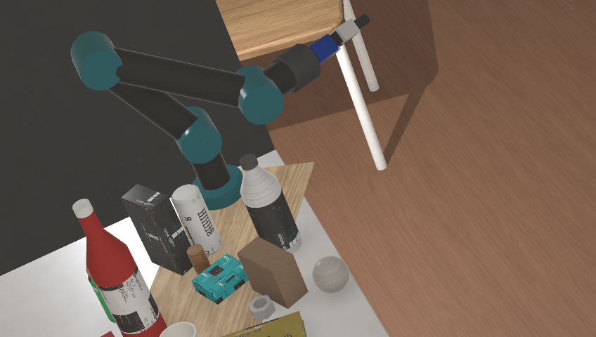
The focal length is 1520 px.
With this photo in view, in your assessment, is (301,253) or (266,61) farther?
(266,61)

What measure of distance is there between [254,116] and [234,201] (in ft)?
0.828

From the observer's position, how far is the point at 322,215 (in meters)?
3.914

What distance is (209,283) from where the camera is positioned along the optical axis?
2675 mm

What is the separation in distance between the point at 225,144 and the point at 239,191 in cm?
24.1

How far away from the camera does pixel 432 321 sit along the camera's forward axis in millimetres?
3465

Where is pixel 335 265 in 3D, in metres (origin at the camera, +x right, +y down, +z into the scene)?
(0.063, 0.162, 2.558)

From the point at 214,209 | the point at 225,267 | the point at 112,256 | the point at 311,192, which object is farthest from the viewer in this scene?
the point at 311,192

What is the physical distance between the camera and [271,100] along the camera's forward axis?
268.9 centimetres

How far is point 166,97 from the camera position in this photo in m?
2.774

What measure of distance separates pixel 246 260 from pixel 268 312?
0.095 meters

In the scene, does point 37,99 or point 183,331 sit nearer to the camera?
point 183,331

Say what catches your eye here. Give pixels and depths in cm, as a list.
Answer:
- ball (330, 274): 255.2 cm
- box (273, 272): 254.8 cm

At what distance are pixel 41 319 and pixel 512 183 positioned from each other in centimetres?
142.3

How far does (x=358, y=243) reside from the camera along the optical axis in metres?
3.776

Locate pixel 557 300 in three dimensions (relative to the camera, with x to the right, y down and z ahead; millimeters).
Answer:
(579, 294, 3394)

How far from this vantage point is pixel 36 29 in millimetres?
2862

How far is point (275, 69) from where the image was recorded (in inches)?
107.25
